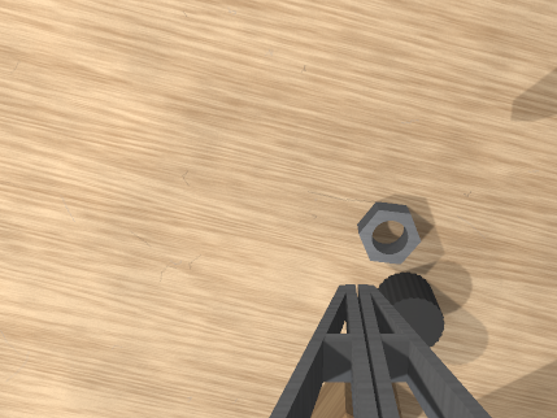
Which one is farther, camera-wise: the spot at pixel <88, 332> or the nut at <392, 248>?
the spot at pixel <88, 332>
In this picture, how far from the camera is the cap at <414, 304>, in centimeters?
I'd estimate 21.9 cm.
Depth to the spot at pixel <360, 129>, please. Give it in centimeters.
About 22.4 cm from the camera.
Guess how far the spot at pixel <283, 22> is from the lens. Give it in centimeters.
It's about 21.4 cm away.
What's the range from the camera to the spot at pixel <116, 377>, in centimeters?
Estimated at 28.1 cm.
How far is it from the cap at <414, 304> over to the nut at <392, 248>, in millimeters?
Roughly 29 mm in a straight line.
